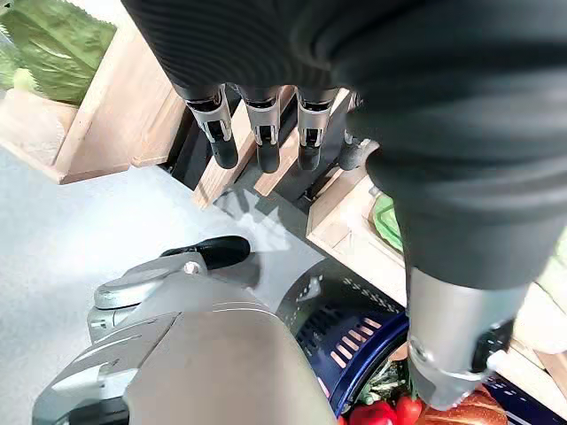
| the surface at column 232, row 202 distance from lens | 698 mm |
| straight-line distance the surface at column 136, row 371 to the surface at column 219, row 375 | 38 mm |
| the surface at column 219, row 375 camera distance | 124 mm |
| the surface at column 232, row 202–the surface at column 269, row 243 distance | 141 mm |
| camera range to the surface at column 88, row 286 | 624 mm |
